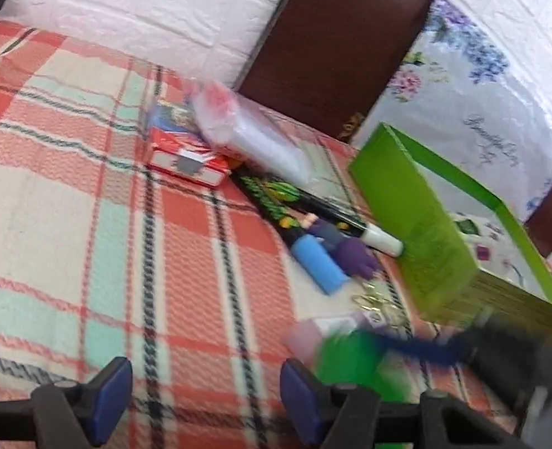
Along the camera's viewing axis, the marker at (327,215) is 33 centimetres out.
Depth comparison of the pink case at (318,331) and the green tray box at (416,206): the farther is the green tray box.
Along the camera's viewing axis, the red card pack at (185,156) is 27 centimetres out.
A string stretched from the pink case at (318,331) to the green tray box at (416,206) would measure 19 centimetres.
Ranking pixel (404,239) and pixel (251,182) by depth, the farther comes out as pixel (404,239).
Along the camera's viewing axis, the blue cylinder at (318,267) is 27 centimetres out.
